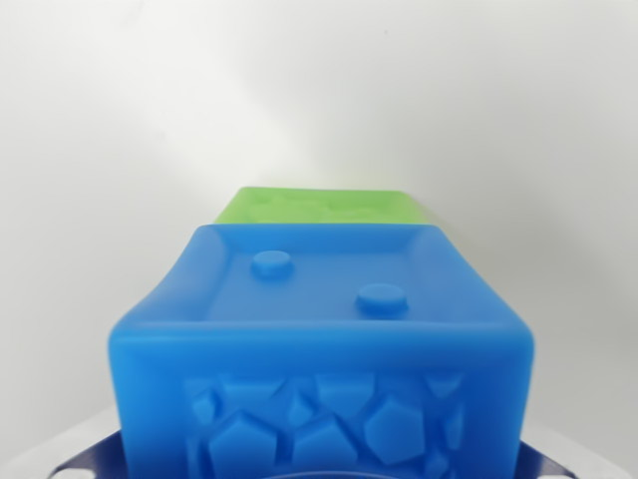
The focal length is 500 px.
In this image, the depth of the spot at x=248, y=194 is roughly 0.151 m.
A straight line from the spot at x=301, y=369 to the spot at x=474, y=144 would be 0.111 m long.
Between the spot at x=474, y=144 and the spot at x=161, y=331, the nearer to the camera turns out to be the spot at x=161, y=331.
